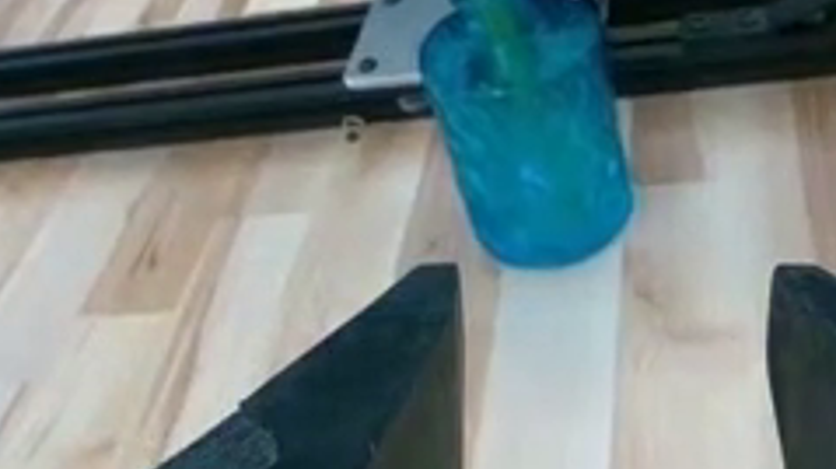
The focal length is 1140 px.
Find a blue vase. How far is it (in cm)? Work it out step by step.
Pixel: (519, 92)
Endpoints: (445, 137), (613, 105)
Size in pixels = √((613 - 445)² + (137 - 105)²) = 171 px
Physical size ≈ 6.1 cm
Depth = focal length × physical size / size in pixels = 1140 × 6.1 / 171 = 40.7 cm
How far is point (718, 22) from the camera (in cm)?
48.2
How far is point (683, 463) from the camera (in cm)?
34.2
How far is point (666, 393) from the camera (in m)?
0.364
